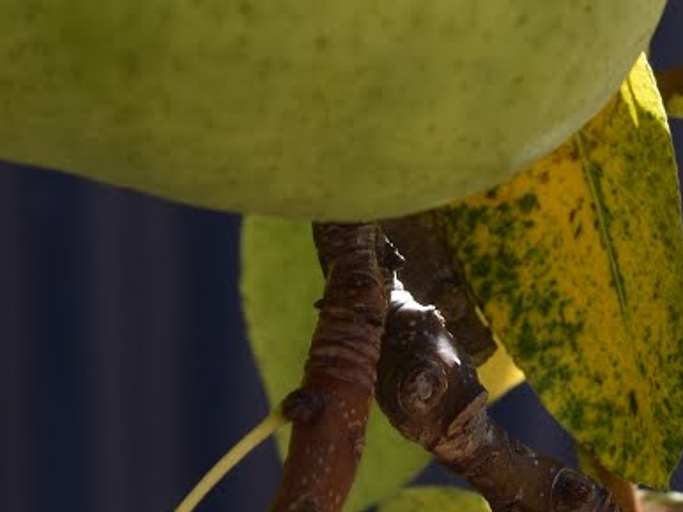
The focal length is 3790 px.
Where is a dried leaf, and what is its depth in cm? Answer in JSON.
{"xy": [595, 282], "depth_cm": 42.7}
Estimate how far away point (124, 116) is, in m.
0.340
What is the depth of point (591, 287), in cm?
42.7
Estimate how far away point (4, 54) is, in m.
0.338
